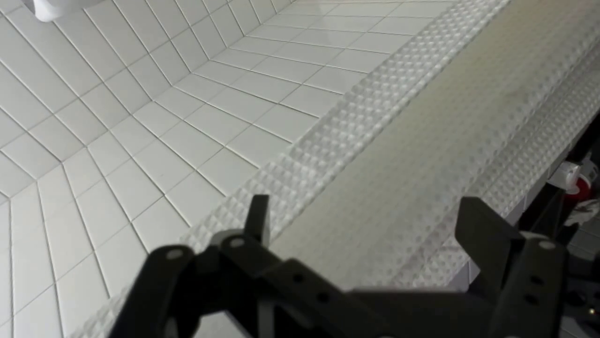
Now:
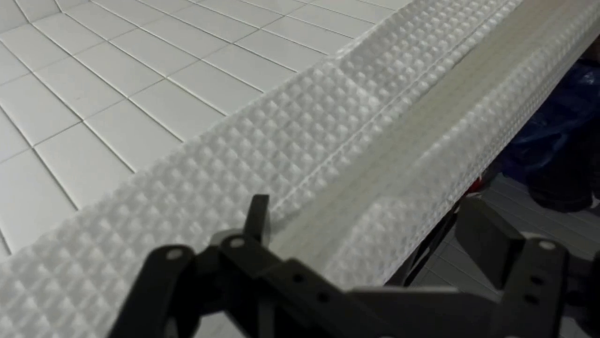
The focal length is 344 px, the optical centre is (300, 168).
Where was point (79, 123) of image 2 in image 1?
[162, 197]
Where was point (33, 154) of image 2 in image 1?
[131, 228]
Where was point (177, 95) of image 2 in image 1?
[233, 161]
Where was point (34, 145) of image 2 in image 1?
[132, 220]
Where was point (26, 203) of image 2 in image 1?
[126, 270]
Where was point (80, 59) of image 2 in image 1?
[164, 140]
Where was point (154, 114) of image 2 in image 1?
[215, 181]
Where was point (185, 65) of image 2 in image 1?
[240, 131]
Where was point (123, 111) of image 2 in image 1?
[192, 182]
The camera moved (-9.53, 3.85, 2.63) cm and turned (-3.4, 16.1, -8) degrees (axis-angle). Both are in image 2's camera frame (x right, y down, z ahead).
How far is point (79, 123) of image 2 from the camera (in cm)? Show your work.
In image 1: (162, 197)
Lens distortion: small
Without the rotation = (162, 197) rotated by (3.4, -16.1, 8) degrees = (30, 149)
Shift in x = 30 - 79 = -49 px
Pixels from centre = 30 - 300 = -270 px
Depth = (focal length * move right - pixels from centre * move ahead) / shift = (344 * (-9.53) - (-270) * 2.63) / (-49) = (-3278.32 - (-710.1)) / (-49) = -2568.22 / (-49) = 52.4 cm
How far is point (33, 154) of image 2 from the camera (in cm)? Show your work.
In image 1: (131, 228)
Lens distortion: small
Without the rotation = (131, 228) rotated by (3.4, -16.1, 8) degrees = (-18, 181)
Shift in x = -18 - 33 = -51 px
Pixels from centre = -18 - 300 = -318 px
Depth = (focal length * move right - pixels from centre * move ahead) / shift = (344 * (-9.53) - (-318) * 2.63) / (-51) = (-3278.32 - (-836.34)) / (-51) = -2441.98 / (-51) = 47.9 cm
